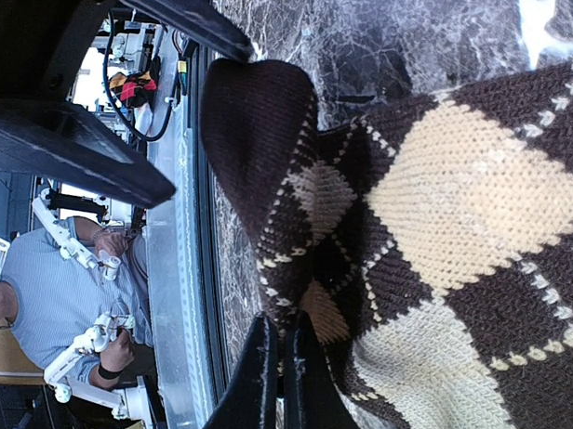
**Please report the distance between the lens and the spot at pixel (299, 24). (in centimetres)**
Somewhere near 12.2cm.

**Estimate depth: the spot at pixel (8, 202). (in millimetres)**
Roughly 2632mm from the viewpoint.

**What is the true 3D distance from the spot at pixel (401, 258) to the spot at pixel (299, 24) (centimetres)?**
roughly 11.0cm

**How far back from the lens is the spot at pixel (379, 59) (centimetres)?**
About 8.3cm from the camera.

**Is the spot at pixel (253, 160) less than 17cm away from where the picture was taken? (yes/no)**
Yes.

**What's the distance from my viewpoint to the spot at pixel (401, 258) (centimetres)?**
Around 6.4cm.

